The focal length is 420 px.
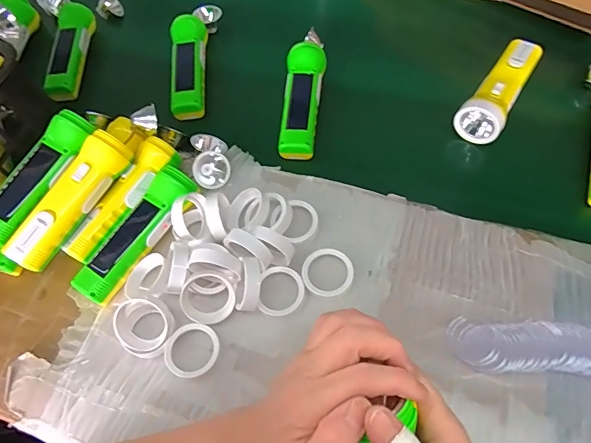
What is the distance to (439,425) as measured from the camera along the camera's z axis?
0.864ft

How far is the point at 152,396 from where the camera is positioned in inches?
15.86

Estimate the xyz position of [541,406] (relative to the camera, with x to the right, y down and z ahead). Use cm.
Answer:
(21.8, 16.4, 37.7)

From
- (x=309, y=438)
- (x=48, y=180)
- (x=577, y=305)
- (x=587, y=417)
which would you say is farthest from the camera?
(x=48, y=180)

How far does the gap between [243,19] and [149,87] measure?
0.623ft

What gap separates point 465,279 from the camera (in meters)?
0.430

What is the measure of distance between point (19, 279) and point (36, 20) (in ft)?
1.418

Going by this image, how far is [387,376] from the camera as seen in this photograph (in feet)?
0.839

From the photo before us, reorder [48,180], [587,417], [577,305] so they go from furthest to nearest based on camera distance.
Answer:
1. [48,180]
2. [577,305]
3. [587,417]

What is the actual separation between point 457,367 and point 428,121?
1.040 feet

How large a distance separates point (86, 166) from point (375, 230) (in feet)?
1.043

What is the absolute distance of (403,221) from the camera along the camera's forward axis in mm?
463

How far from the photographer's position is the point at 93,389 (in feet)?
1.334

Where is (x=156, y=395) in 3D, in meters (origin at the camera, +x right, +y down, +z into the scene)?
(-0.132, 0.165, 0.403)

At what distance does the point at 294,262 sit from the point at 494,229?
0.215 m

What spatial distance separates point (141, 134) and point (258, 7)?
31.3 centimetres

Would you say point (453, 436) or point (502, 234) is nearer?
point (453, 436)

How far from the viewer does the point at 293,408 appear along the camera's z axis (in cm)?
26.1

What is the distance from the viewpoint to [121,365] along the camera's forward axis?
0.417m

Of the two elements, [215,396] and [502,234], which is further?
[502,234]

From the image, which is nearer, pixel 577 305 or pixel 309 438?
pixel 309 438

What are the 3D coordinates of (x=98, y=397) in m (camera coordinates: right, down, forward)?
(-0.186, 0.166, 0.402)

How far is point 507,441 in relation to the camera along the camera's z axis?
36.7cm
